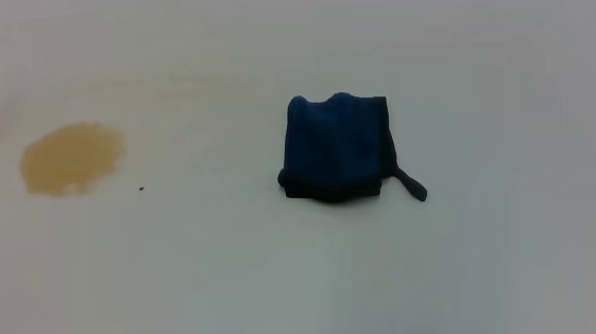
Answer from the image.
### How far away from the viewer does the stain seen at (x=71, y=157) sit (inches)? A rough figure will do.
24 inches

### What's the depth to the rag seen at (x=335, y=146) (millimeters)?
585 millimeters

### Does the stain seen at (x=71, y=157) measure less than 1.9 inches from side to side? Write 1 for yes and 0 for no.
0

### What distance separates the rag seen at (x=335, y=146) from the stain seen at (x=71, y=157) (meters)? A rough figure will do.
0.25 meters

